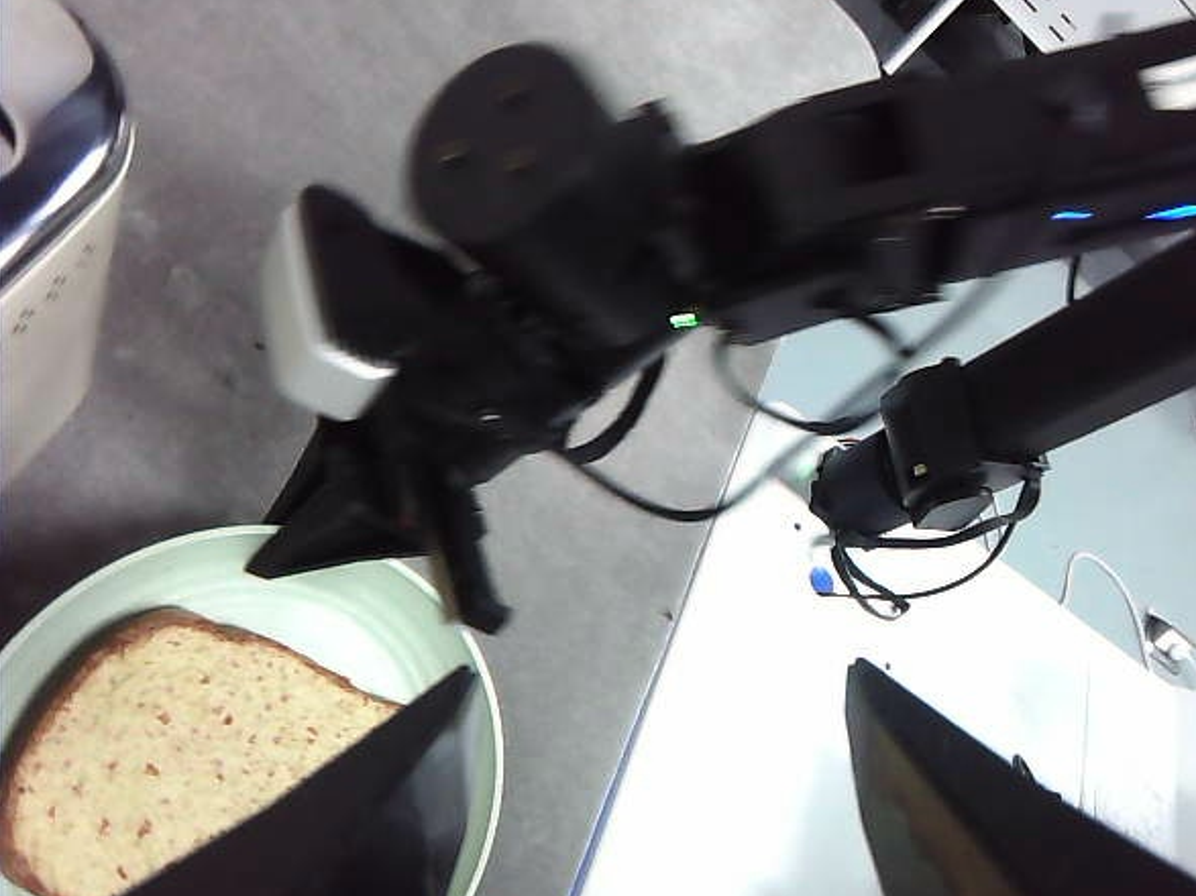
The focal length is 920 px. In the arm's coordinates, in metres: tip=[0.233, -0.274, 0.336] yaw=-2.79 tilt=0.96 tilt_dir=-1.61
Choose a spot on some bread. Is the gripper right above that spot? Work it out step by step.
Bread: at (190, 719)
Where the gripper would land: (281, 880)
Gap right in the image ≈ -0.046 m
Gap up in the image ≈ 0.053 m
Image right, in the arm's axes = (cos(yaw), sin(yaw)) = (cos(-2.79), sin(-2.79)) = (-0.939, -0.344)
Image up, in the arm's axes = (-sin(yaw), cos(yaw)) = (0.344, -0.939)
Move = gap right * image right + gap up * image up = -0.046 * (-0.939, -0.344) + 0.053 * (0.344, -0.939) = (0.061, -0.034) m
Goal = tip + move = (0.233, -0.274) + (0.061, -0.034) = (0.294, -0.308) m
Length of the move = sqrt(0.061^2 + (-0.034)^2) = 0.070 m
Lined up (within 0.02 m)? 0.070 >= 0.02, so no
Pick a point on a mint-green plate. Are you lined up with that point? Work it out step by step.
Mint-green plate: at (361, 618)
Where the gripper would land: (281, 880)
Gap right in the image ≈ 0.012 m
Gap up in the image ≈ 0.108 m
Image right, in the arm's axes = (cos(yaw), sin(yaw)) = (cos(-2.79), sin(-2.79)) = (-0.939, -0.344)
Image up, in the arm's axes = (-sin(yaw), cos(yaw)) = (0.344, -0.939)
Move = gap right * image right + gap up * image up = 0.012 * (-0.939, -0.344) + 0.108 * (0.344, -0.939) = (0.026, -0.106) m
Goal = tip + move = (0.233, -0.274) + (0.026, -0.106) = (0.259, -0.380) m
Length of the move = sqrt(0.026^2 + (-0.106)^2) = 0.109 m
Lined up (within 0.02 m)? 0.109 >= 0.02, so no
